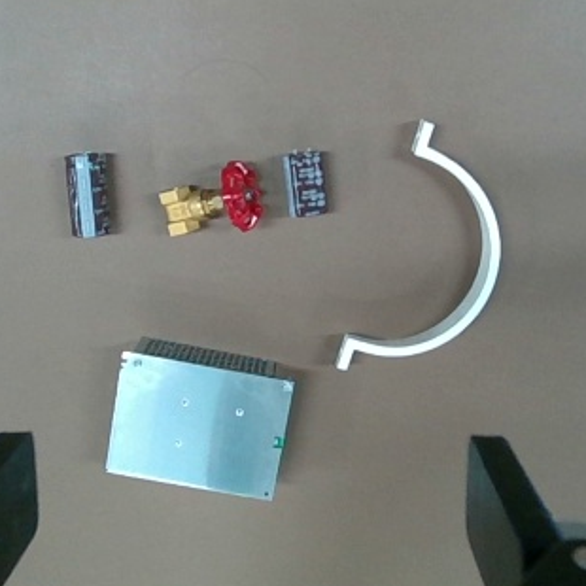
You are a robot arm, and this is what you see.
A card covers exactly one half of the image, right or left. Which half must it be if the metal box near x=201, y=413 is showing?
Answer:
Right
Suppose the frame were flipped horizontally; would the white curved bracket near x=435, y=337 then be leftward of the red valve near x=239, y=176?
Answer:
Yes
